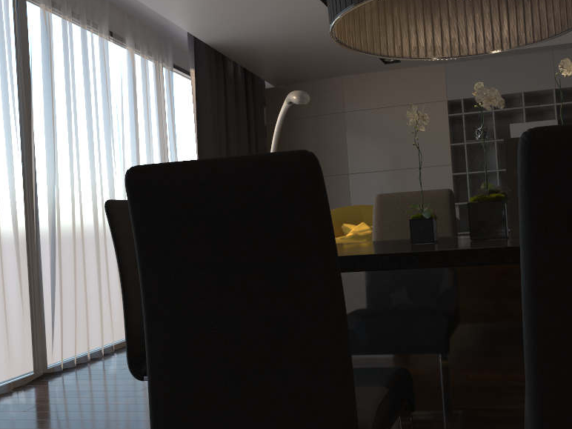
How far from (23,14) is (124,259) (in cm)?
287

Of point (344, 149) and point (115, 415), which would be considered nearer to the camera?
point (115, 415)

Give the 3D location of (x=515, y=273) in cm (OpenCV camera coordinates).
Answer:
(66, 17, 182)

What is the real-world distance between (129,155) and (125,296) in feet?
11.6

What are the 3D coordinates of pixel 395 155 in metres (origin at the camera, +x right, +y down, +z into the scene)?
(1.20, -0.65, 7.06)

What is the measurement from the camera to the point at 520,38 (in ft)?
6.88

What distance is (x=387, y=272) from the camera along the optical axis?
1.96 m

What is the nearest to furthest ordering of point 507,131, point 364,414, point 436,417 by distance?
1. point 364,414
2. point 436,417
3. point 507,131

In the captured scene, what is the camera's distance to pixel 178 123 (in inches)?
252

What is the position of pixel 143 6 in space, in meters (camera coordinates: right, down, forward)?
(-1.12, -1.67, 5.44)

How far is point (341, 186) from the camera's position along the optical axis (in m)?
7.31

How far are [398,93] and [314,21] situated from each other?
202 centimetres

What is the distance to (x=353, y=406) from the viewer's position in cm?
114

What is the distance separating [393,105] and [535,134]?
6253 millimetres

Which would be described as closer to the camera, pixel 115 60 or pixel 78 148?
pixel 78 148

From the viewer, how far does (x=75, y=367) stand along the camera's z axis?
4.65m

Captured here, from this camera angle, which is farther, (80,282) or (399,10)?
(80,282)

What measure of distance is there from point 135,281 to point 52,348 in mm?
2524

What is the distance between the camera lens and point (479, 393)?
1863 mm

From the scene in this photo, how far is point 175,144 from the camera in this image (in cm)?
622

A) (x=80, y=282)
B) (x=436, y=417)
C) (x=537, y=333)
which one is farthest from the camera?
(x=80, y=282)

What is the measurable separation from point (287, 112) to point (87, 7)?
298cm

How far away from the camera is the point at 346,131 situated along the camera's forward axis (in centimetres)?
726
